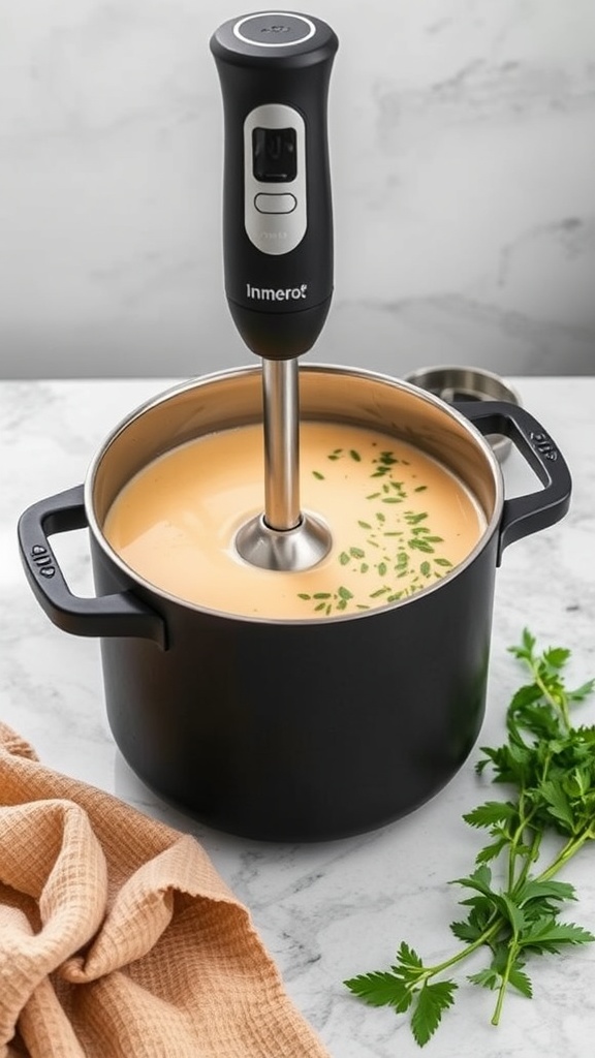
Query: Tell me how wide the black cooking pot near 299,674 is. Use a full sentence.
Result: Measured across, the black cooking pot near 299,674 comes to 0.25 m.
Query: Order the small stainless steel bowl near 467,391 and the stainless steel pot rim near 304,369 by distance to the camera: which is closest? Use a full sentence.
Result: Of the small stainless steel bowl near 467,391 and the stainless steel pot rim near 304,369, the lower depth value goes to the stainless steel pot rim.
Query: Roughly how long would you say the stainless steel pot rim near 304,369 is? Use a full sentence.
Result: In the real world, the longest dimension of the stainless steel pot rim near 304,369 is about 0.23 m.
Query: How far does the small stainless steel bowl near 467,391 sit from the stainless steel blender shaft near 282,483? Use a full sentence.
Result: In the real scene, the stainless steel blender shaft near 282,483 and the small stainless steel bowl near 467,391 are separated by 0.41 m, point to point.
